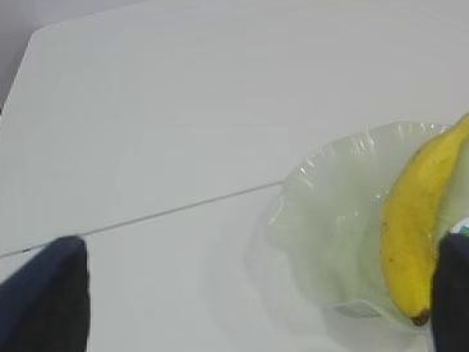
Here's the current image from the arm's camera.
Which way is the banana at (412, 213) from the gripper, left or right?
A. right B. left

A.

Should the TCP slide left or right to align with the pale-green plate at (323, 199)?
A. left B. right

B.

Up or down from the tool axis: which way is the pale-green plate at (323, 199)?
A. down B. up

A.

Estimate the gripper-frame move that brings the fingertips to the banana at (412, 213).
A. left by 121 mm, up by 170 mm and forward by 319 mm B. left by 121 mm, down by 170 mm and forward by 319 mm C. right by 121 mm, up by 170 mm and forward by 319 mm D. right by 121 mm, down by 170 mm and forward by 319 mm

D.

